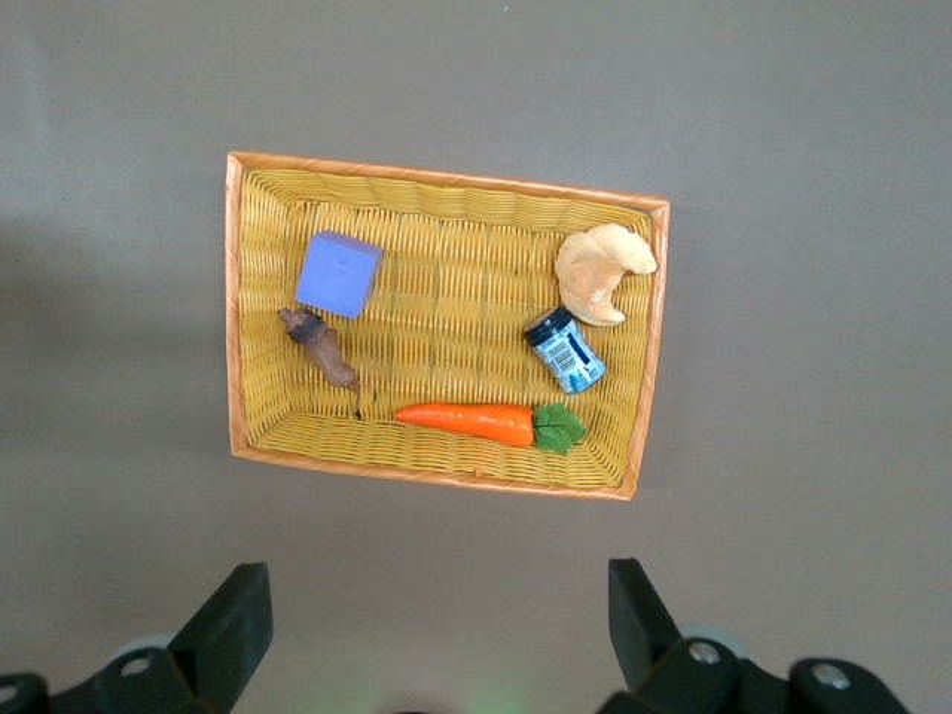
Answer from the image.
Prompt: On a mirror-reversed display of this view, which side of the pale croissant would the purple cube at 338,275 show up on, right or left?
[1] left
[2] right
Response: 2

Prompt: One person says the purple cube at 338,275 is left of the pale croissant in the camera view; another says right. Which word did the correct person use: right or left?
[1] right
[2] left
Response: 2

